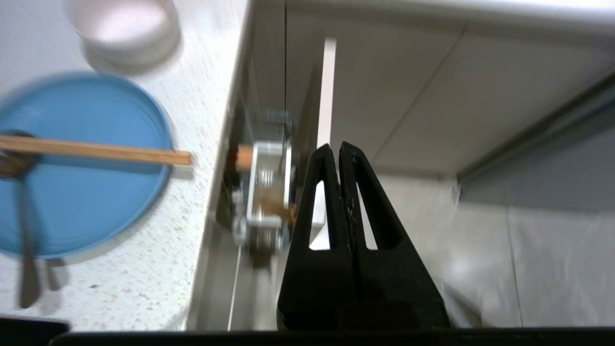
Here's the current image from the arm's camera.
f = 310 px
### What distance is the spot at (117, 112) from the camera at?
approximately 13.9 in

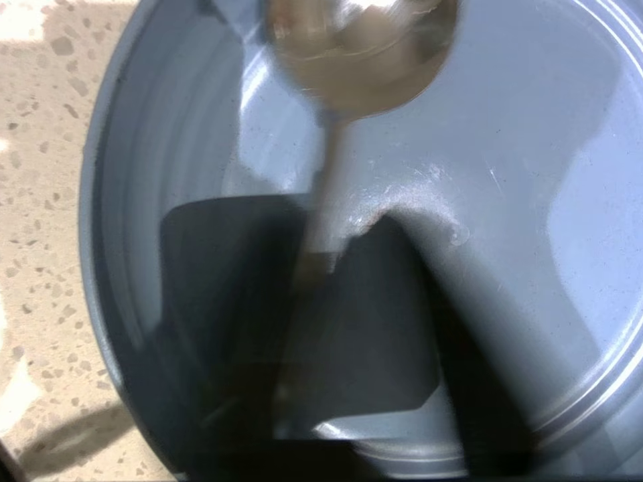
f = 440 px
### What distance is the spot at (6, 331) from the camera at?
approximately 4.7 in

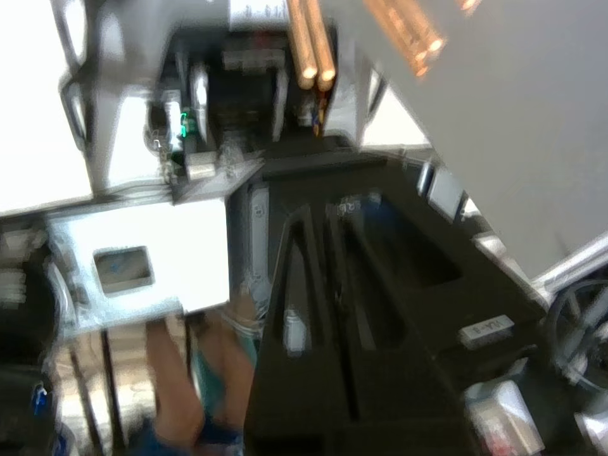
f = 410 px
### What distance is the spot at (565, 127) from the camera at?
approximately 6.8 in

